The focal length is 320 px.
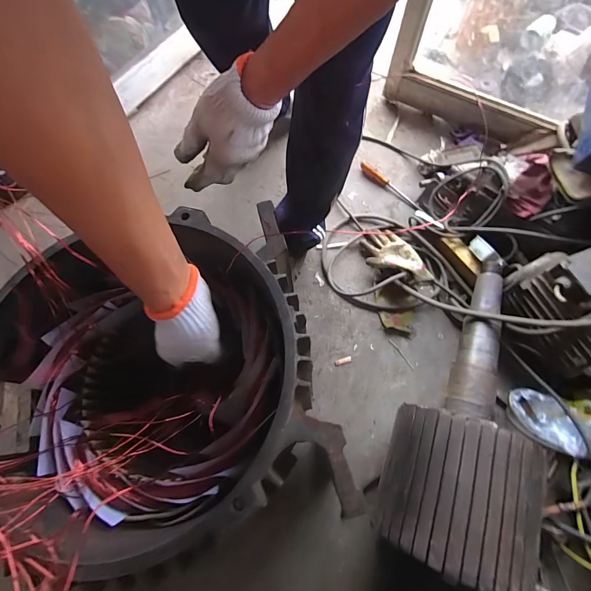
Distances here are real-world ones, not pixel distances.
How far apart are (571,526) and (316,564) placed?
45.7cm

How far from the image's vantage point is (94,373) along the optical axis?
1.529ft

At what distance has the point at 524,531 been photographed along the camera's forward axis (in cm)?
45.1

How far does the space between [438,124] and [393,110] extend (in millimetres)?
151

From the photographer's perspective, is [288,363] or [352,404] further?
[352,404]

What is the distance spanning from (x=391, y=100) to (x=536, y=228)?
2.117ft

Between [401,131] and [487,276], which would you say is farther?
[401,131]

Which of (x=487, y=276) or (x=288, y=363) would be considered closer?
(x=288, y=363)

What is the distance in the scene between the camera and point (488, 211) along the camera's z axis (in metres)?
0.771

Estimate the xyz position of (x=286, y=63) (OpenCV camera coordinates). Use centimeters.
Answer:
(-0.9, -23.5, 32.7)

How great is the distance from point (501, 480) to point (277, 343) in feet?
1.258

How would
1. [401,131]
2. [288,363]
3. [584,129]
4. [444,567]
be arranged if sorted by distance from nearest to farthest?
[288,363], [444,567], [584,129], [401,131]

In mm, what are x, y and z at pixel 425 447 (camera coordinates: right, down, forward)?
(208, 244, 519)

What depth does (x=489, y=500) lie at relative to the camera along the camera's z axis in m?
0.458

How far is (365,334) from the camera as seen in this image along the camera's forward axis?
802 millimetres

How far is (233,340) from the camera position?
44.1cm

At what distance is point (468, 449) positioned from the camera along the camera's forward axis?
48.7 centimetres

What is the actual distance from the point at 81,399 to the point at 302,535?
0.487m

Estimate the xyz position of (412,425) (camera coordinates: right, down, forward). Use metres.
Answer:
(0.202, 0.225, 0.559)

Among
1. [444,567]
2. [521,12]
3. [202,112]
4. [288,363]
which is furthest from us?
[521,12]

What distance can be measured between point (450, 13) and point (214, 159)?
55.83 inches

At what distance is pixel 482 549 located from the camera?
1.430 feet

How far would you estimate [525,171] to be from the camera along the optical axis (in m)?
0.740
